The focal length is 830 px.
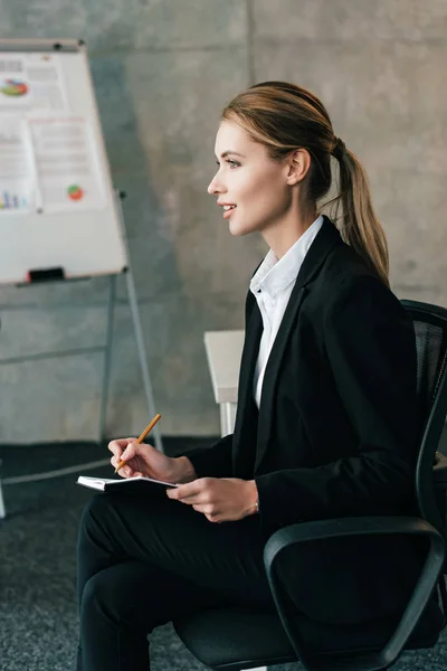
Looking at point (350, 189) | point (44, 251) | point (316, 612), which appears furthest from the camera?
point (44, 251)

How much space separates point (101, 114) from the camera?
3746 millimetres

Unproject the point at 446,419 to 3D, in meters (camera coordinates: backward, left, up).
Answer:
(-1.34, -0.36, -0.14)

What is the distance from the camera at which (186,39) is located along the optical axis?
3701 millimetres

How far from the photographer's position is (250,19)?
12.1ft

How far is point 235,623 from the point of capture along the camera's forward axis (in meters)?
1.25

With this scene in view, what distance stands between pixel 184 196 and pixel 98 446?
1214mm

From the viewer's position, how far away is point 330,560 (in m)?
1.21

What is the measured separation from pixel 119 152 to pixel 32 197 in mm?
679

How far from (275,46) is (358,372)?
2.82 metres

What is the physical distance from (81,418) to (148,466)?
96.8 inches

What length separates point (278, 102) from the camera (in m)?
1.42

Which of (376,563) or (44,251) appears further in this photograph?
(44,251)

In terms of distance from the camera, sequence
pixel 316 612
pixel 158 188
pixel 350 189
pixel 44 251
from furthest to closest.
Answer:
pixel 158 188, pixel 44 251, pixel 350 189, pixel 316 612

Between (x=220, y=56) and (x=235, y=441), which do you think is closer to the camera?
(x=235, y=441)

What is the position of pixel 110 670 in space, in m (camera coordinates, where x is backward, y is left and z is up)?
(-1.22, 0.17, -0.49)

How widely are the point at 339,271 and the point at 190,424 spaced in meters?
2.73

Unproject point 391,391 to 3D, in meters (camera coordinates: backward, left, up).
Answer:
(-1.21, -0.24, -0.08)

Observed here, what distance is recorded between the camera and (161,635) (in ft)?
7.39

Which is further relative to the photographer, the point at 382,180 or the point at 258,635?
the point at 382,180

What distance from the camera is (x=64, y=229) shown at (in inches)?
127

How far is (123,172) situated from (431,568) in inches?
114

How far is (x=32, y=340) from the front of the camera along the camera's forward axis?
152 inches
